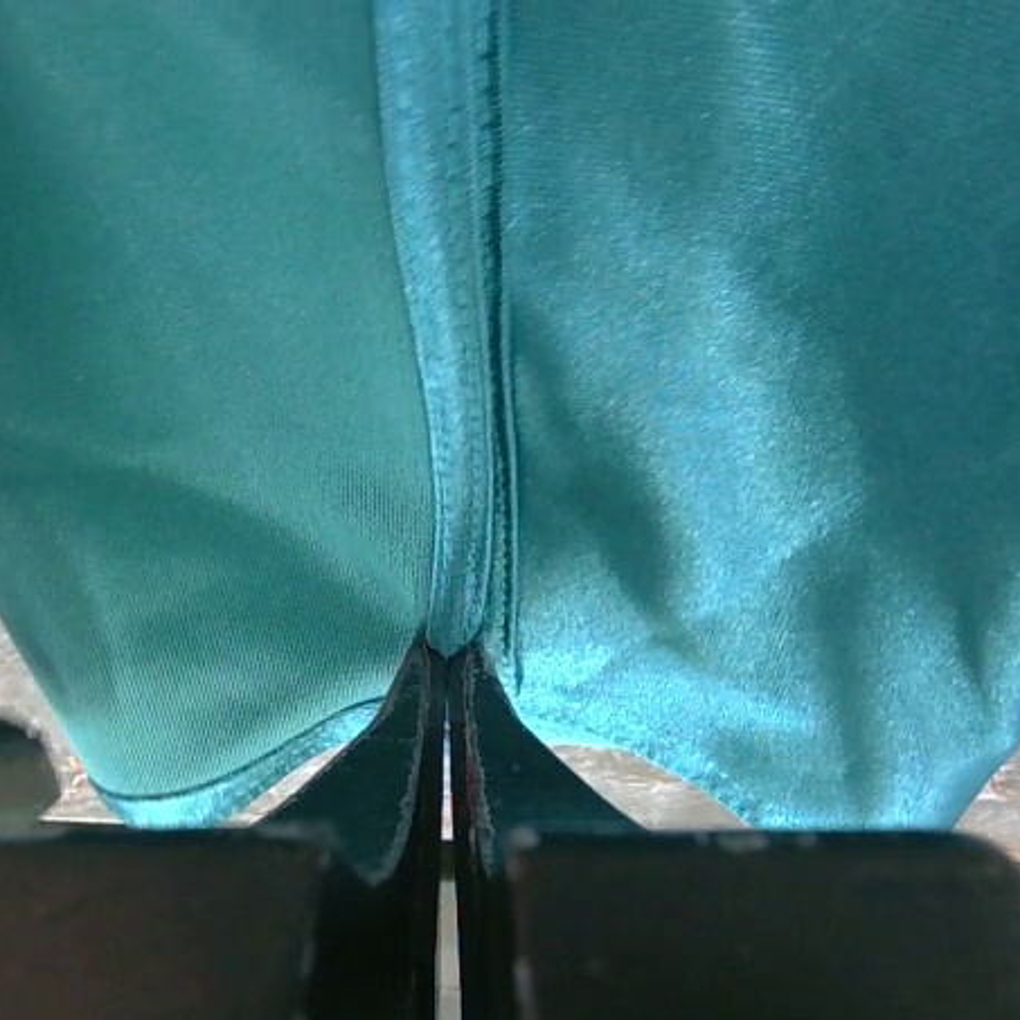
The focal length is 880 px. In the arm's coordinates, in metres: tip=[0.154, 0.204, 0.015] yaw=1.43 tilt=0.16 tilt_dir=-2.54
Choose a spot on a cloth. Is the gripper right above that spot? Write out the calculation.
Cloth: pixel (703, 354)
Where the gripper would land: (450, 665)
Offset right in the picture ≈ 0.032 m
Offset up in the picture ≈ 0.061 m
Picture right, in the arm's axes = (cos(yaw), sin(yaw)) = (cos(1.43), sin(1.43)) = (0.140, 0.990)
Picture up, in the arm's axes = (-sin(yaw), cos(yaw)) = (-0.990, 0.140)
Move = offset right × picture right + offset up × picture up = 0.032 × (0.140, 0.990) + 0.061 × (-0.990, 0.140) = (-0.056, 0.040) m
Target = tip + move = (0.154, 0.204) + (-0.056, 0.040) = (0.098, 0.244) m
Distance to move = √((-0.056)² + 0.040²) = 0.069 m
Lined up (within 0.02 m)? 0.069 ≥ 0.02, so no
